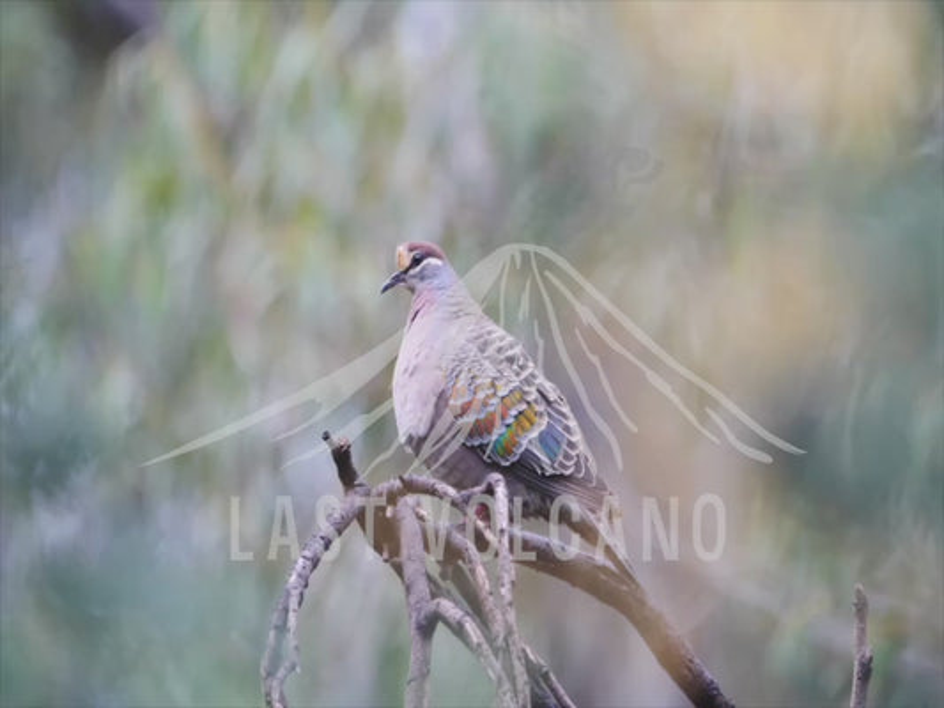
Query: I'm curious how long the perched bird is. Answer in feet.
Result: Around 1.0 feet
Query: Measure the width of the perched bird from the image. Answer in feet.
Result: Around 0.4 feet
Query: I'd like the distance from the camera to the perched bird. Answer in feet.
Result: Around 5.3 feet
